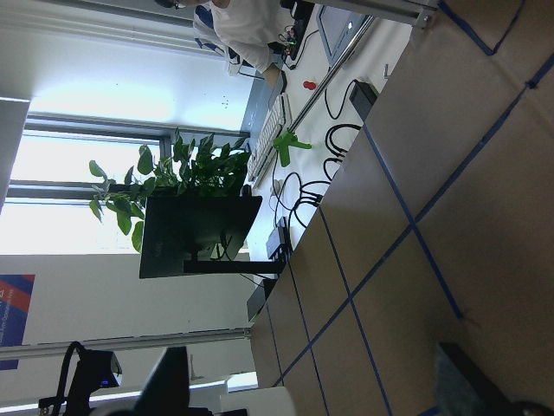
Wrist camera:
Query: Estimate the depth separation of pixel (316, 284) relative to pixel (403, 203). In m, please. Answer in a sentence.
Result: Along the optical axis, pixel (316, 284) is offset behind pixel (403, 203) by 0.298 m.
Query: Quick one: depth of pixel (382, 273) in m? Answer in a sentence.
Result: As far as I can tell, pixel (382, 273) is 0.700 m from the camera.
Query: Which one is deeper in the image, pixel (286, 359) or pixel (280, 243)? Answer in a sentence.
Result: Given pixel (280, 243) and pixel (286, 359), the farther one from the lens is pixel (280, 243).
Query: camera to pixel (291, 61) distance pls
In m, please. Answer in a sentence.
Result: Along the camera's viewing axis, pixel (291, 61) is 1.300 m out.
